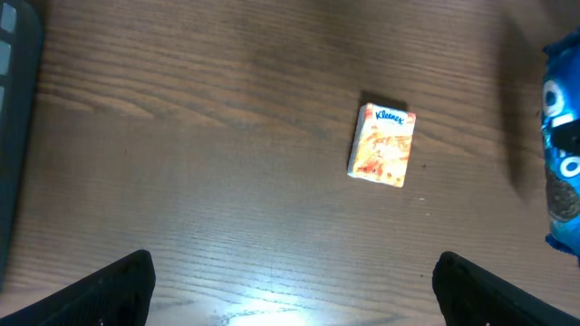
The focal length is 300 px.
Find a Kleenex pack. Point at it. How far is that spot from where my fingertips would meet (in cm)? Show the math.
Where the fingertips would meet: at (289, 268), depth ~ 9.5 cm
Kleenex pack: at (383, 144), depth ~ 28.5 cm
Ahead = object depth - fingertip depth = 28.5 - 9.5 = 19.0 cm
Right of the fingertips ~ 8.9 cm
Down from the fingertips ~ -5.3 cm
Distance = sqrt(ahead**2 + right**2 + down**2) = sqrt(19.0**2 + 8.9**2 + (-5.3)**2) = 21.6 cm
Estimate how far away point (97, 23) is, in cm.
29.8
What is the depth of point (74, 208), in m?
0.293
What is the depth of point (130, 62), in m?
0.300
